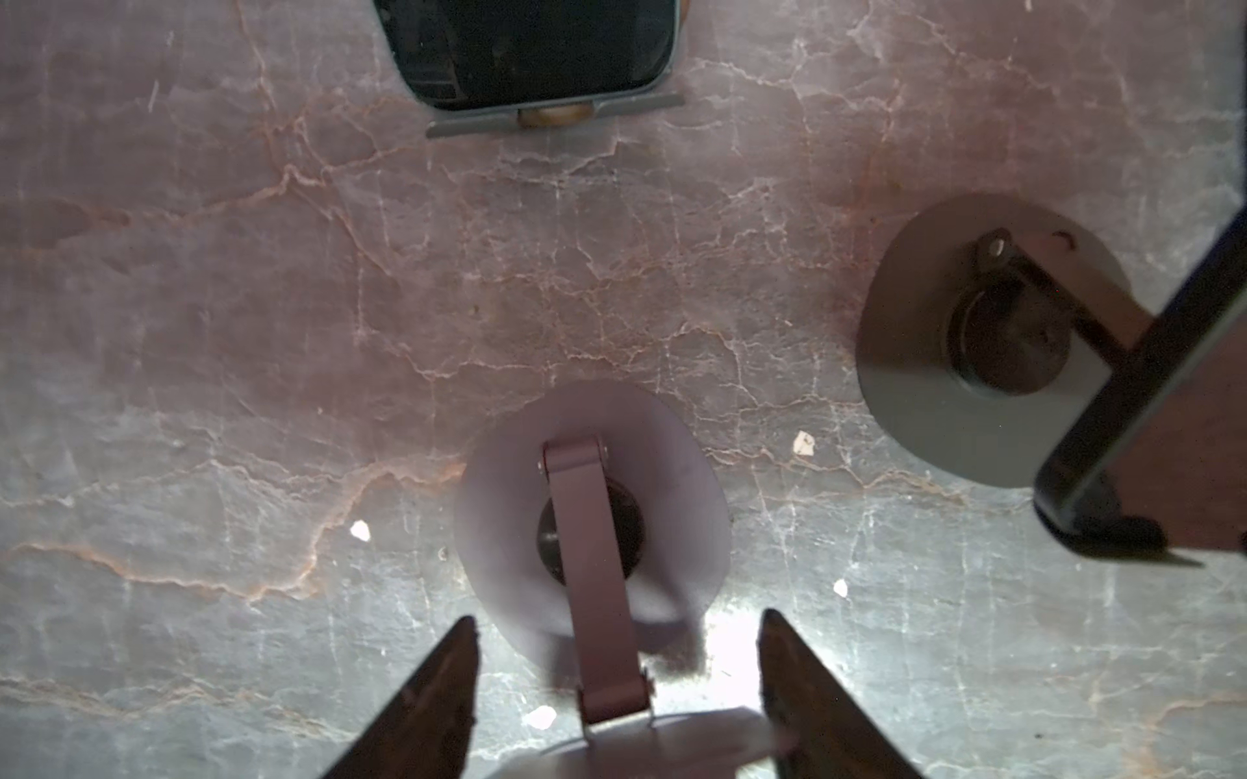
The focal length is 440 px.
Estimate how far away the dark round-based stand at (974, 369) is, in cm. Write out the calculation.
Actual size ≈ 8.3 cm
Edge pixels: (937, 467), (1038, 207)
Apparent size = √((1038 − 937)² + (467 − 207)²) = 279 px
Depth = focal length × actual size / apparent size = 440 × 8.3 / 279 = 13.1 cm
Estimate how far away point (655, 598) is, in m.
0.14
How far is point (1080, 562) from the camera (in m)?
0.14
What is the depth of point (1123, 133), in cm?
13.7
